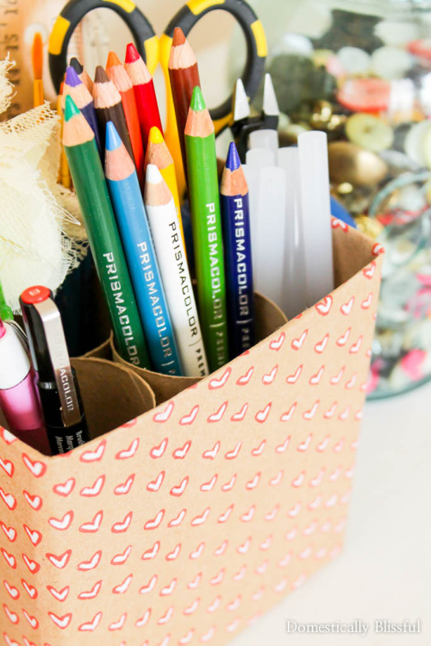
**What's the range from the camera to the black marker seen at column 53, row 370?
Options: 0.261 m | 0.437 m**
0.261 m

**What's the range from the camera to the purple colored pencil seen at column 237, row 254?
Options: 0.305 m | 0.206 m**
0.305 m

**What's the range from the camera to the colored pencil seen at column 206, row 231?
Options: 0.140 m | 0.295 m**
0.295 m

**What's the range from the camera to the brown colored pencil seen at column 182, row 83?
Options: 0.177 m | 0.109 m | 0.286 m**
0.286 m

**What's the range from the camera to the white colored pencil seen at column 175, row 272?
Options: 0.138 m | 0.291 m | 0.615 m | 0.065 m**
0.291 m

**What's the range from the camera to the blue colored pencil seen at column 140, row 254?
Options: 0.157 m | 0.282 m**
0.282 m

